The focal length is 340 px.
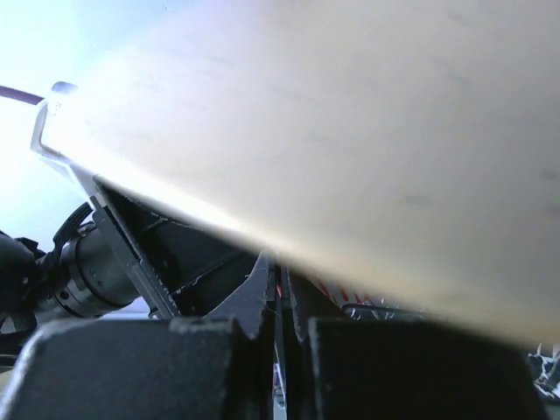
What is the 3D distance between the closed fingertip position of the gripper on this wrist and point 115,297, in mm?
131

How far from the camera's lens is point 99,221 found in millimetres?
192

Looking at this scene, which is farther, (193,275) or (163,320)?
(193,275)

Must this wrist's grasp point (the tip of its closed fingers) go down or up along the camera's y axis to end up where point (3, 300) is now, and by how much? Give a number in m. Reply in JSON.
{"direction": "down", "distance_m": 0.030}

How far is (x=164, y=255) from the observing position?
0.19 meters

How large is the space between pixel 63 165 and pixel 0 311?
93 mm

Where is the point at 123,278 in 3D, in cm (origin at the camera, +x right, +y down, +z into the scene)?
(-10.0, 4.1, 21.3)

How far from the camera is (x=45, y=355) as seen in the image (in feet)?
0.10

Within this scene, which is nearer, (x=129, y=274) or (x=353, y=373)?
(x=353, y=373)

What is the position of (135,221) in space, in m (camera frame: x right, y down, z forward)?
(-0.081, 0.004, 0.188)

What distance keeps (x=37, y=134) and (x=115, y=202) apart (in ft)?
0.23

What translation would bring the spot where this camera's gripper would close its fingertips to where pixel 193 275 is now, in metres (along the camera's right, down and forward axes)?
(-0.049, 0.015, 0.044)

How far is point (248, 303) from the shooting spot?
3.45 inches

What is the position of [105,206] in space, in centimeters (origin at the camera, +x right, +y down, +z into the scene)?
(-9.9, -0.4, 19.0)

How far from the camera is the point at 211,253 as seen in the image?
0.19 m

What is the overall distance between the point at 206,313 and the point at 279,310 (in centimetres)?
12.4

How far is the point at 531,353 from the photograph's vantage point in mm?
172

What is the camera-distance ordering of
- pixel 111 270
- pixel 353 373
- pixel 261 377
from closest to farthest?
pixel 353 373 < pixel 261 377 < pixel 111 270

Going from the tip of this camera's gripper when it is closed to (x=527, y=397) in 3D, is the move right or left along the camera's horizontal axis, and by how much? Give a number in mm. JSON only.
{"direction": "right", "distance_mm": 23}

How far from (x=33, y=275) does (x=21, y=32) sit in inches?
19.47

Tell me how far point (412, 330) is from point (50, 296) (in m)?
0.25

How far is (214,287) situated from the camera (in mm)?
195

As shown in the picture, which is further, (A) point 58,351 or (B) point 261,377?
(B) point 261,377

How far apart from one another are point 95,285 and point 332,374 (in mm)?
222

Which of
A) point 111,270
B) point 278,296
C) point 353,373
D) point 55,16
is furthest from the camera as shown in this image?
point 55,16

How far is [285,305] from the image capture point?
0.287ft

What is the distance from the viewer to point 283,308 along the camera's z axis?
86mm
